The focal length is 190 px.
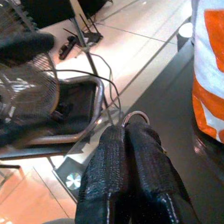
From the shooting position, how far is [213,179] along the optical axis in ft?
0.862

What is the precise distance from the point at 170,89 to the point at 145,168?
322mm

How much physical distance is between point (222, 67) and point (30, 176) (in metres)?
1.189

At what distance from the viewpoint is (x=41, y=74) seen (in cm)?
41.5

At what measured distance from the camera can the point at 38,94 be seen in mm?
450

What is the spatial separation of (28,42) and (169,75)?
28.5cm

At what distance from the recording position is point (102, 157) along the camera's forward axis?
0.216 ft

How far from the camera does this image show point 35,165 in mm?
1145

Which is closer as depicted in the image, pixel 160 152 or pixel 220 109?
pixel 160 152

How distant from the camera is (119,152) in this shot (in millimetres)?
68

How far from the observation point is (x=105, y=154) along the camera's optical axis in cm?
6.7

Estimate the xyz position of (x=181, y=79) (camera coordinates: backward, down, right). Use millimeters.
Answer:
(-366, -63, 134)

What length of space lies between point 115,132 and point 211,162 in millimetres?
251

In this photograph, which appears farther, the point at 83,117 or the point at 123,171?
the point at 83,117

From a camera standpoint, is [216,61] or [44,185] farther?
[44,185]

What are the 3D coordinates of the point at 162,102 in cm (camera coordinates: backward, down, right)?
(-35.5, -1.8, 9.4)

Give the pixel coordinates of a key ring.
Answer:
[135, 116]

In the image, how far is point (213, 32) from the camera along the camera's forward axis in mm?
177
